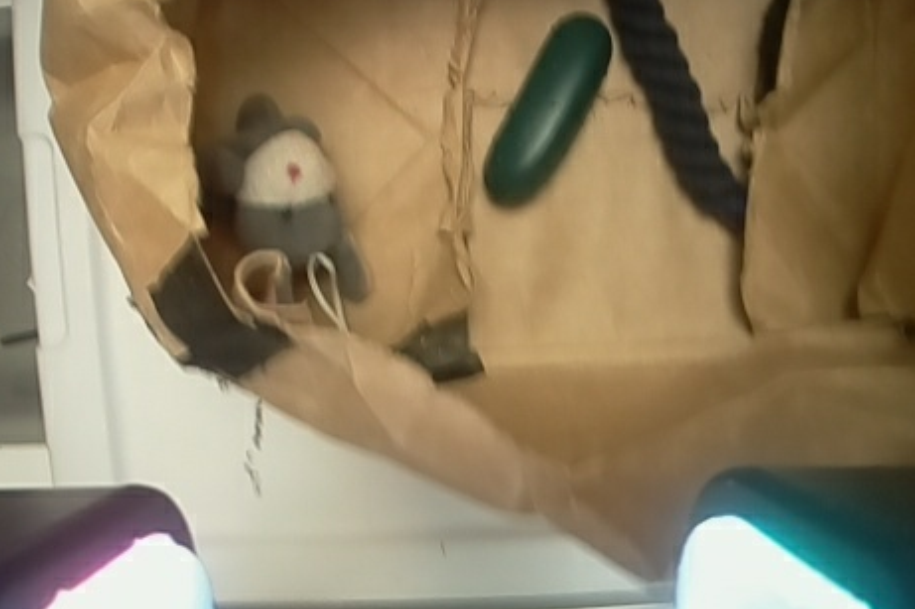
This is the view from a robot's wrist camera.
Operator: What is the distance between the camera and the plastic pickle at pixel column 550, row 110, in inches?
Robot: approx. 8.8in
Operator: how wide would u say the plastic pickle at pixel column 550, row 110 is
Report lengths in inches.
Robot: approx. 1.0in
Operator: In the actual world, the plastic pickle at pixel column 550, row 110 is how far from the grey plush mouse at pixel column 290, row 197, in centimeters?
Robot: approx. 9.4cm
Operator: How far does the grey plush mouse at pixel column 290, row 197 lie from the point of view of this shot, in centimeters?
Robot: approx. 20.0cm
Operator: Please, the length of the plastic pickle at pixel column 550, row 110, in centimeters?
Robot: approx. 7.4cm
